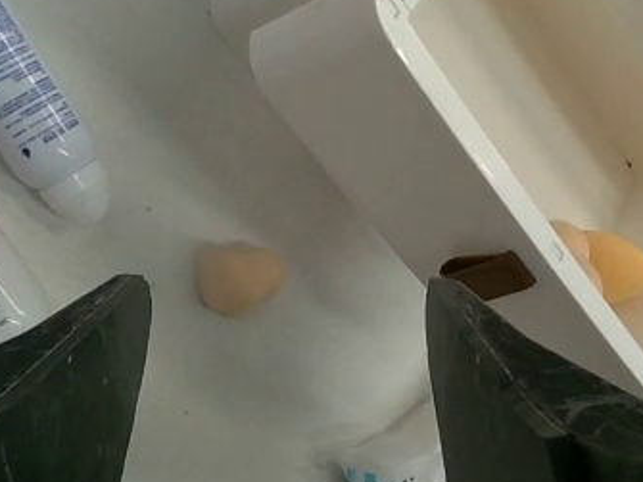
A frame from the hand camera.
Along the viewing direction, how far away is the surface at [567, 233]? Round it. 37 cm
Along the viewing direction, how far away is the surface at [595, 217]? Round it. 45 cm
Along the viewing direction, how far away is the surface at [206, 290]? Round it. 45 cm
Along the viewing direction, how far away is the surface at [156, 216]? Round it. 44 cm
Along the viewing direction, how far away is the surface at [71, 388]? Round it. 11 cm
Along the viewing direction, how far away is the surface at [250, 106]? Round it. 49 cm
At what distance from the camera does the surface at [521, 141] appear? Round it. 41 cm
